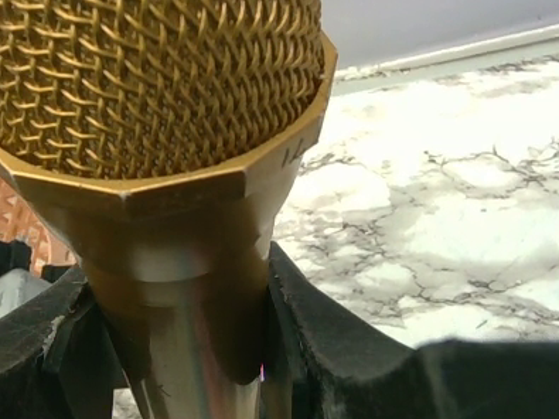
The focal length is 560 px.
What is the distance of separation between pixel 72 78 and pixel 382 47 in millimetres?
517

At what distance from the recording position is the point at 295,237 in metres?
0.498

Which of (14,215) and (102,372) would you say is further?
(14,215)

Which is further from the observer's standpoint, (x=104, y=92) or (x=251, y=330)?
(x=251, y=330)

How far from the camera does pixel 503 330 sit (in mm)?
399

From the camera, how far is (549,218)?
0.421 meters

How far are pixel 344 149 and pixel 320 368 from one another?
46.1 cm

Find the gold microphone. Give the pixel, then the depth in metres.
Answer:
(136, 23), 0.063 metres

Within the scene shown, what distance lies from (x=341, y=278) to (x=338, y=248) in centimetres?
2.7

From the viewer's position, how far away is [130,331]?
10.5cm

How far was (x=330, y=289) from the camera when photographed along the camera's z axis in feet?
1.513

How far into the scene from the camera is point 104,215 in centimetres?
7.3

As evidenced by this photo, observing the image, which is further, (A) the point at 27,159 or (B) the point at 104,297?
(B) the point at 104,297

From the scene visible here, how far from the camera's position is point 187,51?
0.067 metres

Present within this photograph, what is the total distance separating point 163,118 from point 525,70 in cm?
48.4

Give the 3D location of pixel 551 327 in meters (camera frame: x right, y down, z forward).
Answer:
(0.178, 0.078, 0.389)

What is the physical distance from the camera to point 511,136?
0.463 metres

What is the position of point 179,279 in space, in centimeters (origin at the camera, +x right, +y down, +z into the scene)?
(-1.6, 1.1, 9.0)
